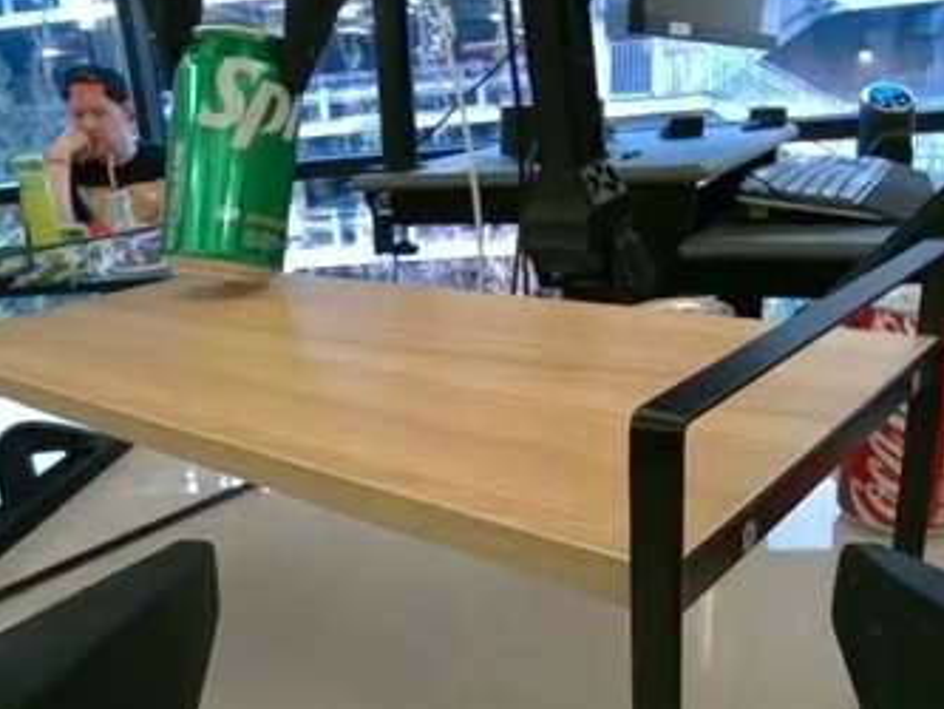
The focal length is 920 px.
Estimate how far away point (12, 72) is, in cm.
302.0
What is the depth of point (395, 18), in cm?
116.2
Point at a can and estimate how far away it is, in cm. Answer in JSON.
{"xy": [231, 163], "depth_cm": 45.6}
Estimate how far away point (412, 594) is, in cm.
48.2
